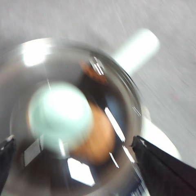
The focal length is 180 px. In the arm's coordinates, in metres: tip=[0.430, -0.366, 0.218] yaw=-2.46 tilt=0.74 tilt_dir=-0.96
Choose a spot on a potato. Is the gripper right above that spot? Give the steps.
Potato: at (98, 136)
Spot straight below the gripper: (73, 149)
Offset right in the picture ≈ 0.024 m
Offset up in the picture ≈ 0.012 m
Picture right, in the arm's axes = (cos(yaw), sin(yaw)) = (cos(-2.46), sin(-2.46)) = (-0.777, -0.630)
Picture up, in the arm's axes = (-sin(yaw), cos(yaw)) = (0.630, -0.777)
Move = offset right × picture right + offset up × picture up = 0.024 × (-0.777, -0.630) + 0.012 × (0.630, -0.777) = (-0.011, -0.024) m
New position = tip + move = (0.430, -0.366) + (-0.011, -0.024) = (0.419, -0.390) m
Distance to move = √((-0.011)² + (-0.024)²) = 0.026 m
Lined up (within 0.02 m)? 0.026 ≥ 0.02, so no
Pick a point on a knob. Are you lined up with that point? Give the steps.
Knob: at (59, 114)
Spot straight below the gripper: (73, 149)
Offset right in the picture ≈ -0.012 m
Offset up in the picture ≈ 0.021 m
Picture right, in the arm's axes = (cos(yaw), sin(yaw)) = (cos(-2.46), sin(-2.46)) = (-0.777, -0.630)
Picture up, in the arm's axes = (-sin(yaw), cos(yaw)) = (0.630, -0.777)
Move = offset right × picture right + offset up × picture up = -0.012 × (-0.777, -0.630) + 0.021 × (0.630, -0.777) = (0.023, -0.009) m
New position = tip + move = (0.430, -0.366) + (0.023, -0.009) = (0.453, -0.375) m
Distance to move = √(0.023² + (-0.009)²) = 0.025 m
Lined up (within 0.02 m)? 0.025 ≥ 0.02, so no
